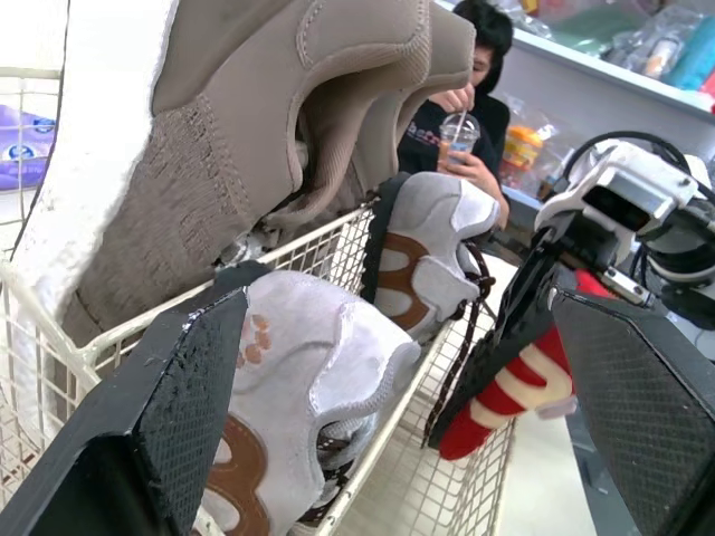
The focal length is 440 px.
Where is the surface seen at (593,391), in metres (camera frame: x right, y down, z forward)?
(0.046, 0.024, 0.086)

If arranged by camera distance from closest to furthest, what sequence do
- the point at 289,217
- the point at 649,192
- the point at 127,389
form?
the point at 127,389 → the point at 289,217 → the point at 649,192

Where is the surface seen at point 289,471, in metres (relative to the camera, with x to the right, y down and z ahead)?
(-0.021, 0.060, 0.129)

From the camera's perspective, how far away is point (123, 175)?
141mm

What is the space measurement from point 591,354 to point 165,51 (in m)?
0.141

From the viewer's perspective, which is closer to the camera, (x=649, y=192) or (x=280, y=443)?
(x=280, y=443)

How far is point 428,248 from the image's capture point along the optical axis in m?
0.233

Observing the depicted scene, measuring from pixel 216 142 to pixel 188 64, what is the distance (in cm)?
2.4

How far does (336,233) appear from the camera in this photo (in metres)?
0.235

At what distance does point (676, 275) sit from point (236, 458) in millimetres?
390

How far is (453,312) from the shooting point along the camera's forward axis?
0.800 feet

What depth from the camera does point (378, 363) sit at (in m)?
0.132

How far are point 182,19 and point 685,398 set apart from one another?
15.2cm

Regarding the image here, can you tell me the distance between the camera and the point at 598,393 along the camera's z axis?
84mm

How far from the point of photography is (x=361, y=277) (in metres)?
0.263

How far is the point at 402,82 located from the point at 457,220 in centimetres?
9.0

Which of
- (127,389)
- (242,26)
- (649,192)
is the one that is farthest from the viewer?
(649,192)

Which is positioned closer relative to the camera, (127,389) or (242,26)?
(127,389)

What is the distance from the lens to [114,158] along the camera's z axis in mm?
139

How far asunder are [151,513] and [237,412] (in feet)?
0.228

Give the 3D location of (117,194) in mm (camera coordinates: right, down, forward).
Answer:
(-79, -24, 142)

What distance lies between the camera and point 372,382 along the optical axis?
0.425ft
